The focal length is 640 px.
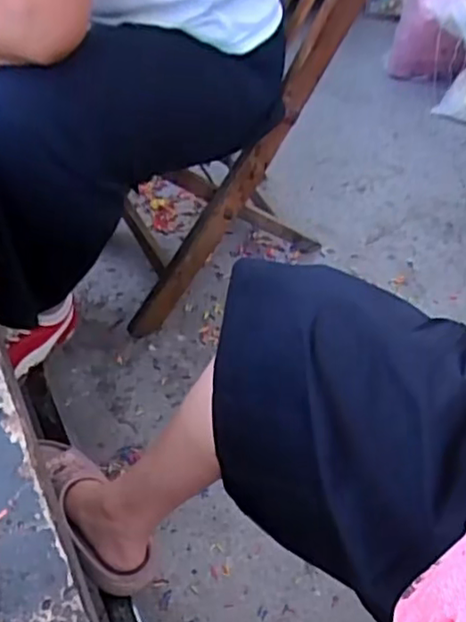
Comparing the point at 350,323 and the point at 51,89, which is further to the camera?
the point at 51,89

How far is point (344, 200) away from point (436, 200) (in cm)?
19.7

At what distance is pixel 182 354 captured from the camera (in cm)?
119.0

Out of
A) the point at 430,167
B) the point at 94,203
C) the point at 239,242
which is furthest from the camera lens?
the point at 430,167

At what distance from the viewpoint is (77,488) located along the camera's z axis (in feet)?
2.509

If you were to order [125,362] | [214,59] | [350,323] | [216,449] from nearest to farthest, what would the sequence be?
1. [350,323]
2. [216,449]
3. [214,59]
4. [125,362]

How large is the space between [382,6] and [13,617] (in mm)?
1775

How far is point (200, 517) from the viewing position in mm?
980

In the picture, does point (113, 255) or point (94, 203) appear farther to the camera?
point (113, 255)

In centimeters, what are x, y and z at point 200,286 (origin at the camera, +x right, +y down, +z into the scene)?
(-6.0, -4.3, 127.7)

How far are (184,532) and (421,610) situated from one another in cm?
71.5

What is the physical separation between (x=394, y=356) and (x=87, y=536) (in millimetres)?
455

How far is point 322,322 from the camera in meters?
0.529

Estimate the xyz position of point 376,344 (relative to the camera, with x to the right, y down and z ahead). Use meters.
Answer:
(0.115, 0.027, 0.510)

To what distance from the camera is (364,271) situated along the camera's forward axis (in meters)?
1.281

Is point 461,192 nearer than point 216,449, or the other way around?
point 216,449

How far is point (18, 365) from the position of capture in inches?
38.44

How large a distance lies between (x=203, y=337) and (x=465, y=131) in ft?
2.678

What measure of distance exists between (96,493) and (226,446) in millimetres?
211

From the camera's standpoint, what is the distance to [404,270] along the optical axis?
127.3 centimetres

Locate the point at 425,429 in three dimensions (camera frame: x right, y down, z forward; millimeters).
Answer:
(145, 89, 466)

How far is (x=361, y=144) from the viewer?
1507 mm

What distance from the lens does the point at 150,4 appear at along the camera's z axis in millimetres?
849
